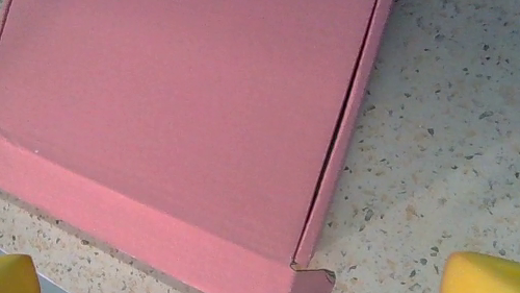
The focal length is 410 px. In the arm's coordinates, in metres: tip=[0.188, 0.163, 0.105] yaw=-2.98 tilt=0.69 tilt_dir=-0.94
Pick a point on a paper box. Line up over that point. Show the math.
Paper box: at (174, 79)
Going straight down, the gripper lands at: (299, 236)
Gap right in the picture ≈ -0.054 m
Gap up in the picture ≈ 0.067 m
Picture right, in the arm's axes = (cos(yaw), sin(yaw)) = (cos(-2.98), sin(-2.98)) = (-0.987, -0.161)
Picture up, in the arm's axes = (-sin(yaw), cos(yaw)) = (0.161, -0.987)
Move = gap right × picture right + gap up × picture up = -0.054 × (-0.987, -0.161) + 0.067 × (0.161, -0.987) = (0.064, -0.057) m
Target = tip + move = (0.188, 0.163) + (0.064, -0.057) = (0.252, 0.106) m
Distance to move = √(0.064² + (-0.057)²) = 0.086 m
Lined up before moving (within 0.02 m)? 0.086 ≥ 0.02, so no
